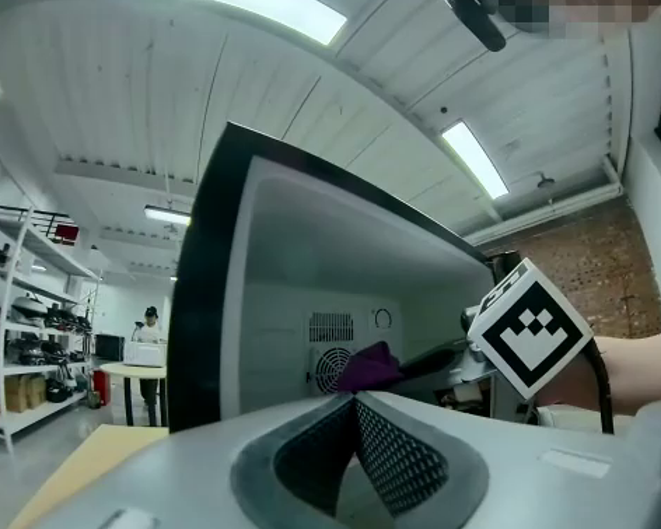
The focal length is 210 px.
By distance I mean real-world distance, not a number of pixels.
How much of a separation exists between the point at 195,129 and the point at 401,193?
2.312 meters

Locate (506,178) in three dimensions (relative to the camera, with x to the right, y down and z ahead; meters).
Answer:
(2.049, -1.103, 1.971)

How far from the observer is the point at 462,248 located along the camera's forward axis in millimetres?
239

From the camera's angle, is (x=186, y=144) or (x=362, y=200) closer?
(x=362, y=200)

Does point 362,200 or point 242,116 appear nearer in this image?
point 362,200

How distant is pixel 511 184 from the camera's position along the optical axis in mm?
2024

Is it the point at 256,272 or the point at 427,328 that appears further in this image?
the point at 427,328

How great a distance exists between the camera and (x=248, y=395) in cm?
24.6

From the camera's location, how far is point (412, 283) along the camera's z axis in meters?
0.340

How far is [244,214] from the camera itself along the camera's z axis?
104 millimetres

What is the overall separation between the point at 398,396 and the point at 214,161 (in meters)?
0.155

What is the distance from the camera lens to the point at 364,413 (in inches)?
3.23

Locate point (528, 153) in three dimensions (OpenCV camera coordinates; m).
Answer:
(2.017, -1.258, 1.560)

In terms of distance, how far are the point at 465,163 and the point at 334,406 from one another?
6.832ft

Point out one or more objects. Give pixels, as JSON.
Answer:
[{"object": "cloth", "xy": [370, 363]}]

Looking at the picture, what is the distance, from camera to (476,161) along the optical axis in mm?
1498

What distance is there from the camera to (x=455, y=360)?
15.3 centimetres

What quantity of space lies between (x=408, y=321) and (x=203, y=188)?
419mm
